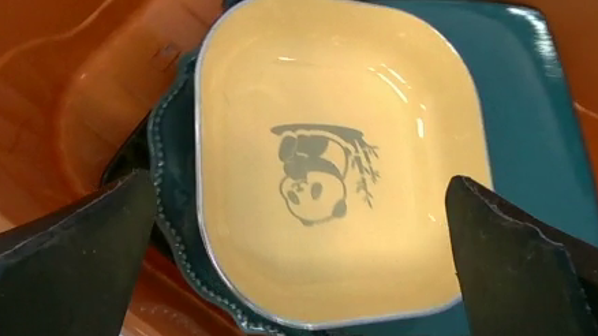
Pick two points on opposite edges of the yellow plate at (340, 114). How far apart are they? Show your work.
Real size: about 13.9 cm
Opposite edges: (340, 1), (345, 324)
Apparent size = sqrt((345 - 340)^2 + (324 - 1)^2) = 323 px
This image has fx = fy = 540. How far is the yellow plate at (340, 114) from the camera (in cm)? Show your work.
Distance = focal length * real size / apparent size = 540 * 13.9 / 323 = 23.2 cm
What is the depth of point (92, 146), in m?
0.315
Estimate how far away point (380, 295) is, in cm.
21.8
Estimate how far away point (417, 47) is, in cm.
25.5
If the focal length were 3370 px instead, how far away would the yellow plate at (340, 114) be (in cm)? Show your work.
Distance = focal length * real size / apparent size = 3370 * 13.9 / 323 = 145.0 cm
